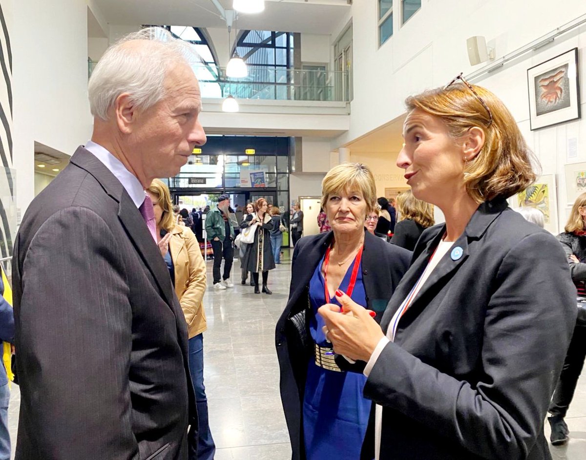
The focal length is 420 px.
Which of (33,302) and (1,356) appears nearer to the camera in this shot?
(33,302)

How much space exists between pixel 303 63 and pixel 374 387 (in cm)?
1625

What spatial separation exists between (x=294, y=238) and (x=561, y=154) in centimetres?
1002

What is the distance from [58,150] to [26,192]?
1.94 m

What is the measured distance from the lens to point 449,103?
1.10 m

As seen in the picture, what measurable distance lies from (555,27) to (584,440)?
487cm

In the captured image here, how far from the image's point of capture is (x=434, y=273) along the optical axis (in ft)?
3.43

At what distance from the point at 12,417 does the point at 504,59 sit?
7.31m

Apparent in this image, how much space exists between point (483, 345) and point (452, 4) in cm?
844

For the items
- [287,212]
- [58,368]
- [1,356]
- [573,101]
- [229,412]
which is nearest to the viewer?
[58,368]

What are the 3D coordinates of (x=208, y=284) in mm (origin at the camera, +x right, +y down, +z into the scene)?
(-1819, 1180, 9094)

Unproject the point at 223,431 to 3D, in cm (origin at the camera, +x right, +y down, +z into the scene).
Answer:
(-49, 143, 300)

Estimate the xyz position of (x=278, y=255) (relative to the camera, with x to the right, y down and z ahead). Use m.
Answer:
(-0.40, 0.71, 11.71)

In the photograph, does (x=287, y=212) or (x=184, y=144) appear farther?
(x=287, y=212)

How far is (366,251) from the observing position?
2.04 meters

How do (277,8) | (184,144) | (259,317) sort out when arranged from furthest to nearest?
(277,8)
(259,317)
(184,144)

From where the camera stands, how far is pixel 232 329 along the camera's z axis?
5.61 meters

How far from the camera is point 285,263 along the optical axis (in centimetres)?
1294

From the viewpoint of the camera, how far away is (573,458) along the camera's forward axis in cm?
258

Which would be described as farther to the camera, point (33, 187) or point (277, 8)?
point (277, 8)

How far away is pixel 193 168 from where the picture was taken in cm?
1698

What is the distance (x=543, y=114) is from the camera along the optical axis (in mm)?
5574

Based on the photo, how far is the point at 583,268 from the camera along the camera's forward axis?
115 inches
